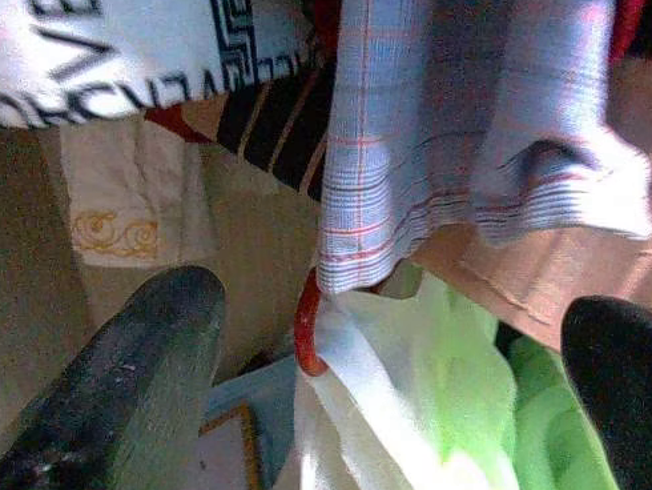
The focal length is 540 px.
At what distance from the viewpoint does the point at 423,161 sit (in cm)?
12.9

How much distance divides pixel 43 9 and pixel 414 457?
0.191 meters

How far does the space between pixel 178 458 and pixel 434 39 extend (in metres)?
0.094

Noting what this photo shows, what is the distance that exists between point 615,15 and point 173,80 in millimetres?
85

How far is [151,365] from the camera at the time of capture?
0.226 ft

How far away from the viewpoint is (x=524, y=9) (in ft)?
0.314

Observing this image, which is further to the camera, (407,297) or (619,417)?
(407,297)

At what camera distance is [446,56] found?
117 millimetres

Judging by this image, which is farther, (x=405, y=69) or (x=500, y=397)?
(x=500, y=397)

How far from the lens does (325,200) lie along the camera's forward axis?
0.408ft

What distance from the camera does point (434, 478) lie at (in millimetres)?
219

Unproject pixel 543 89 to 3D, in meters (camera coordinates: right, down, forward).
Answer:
(0.039, -0.028, 0.096)

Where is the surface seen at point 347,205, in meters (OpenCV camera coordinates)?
(0.005, -0.009, 0.122)

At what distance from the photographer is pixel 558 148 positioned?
10.2 cm

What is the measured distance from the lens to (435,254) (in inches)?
6.72

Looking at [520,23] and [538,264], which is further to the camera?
[538,264]

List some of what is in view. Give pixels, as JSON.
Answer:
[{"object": "plaid hem", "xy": [463, 112]}]

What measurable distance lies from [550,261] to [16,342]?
484 mm
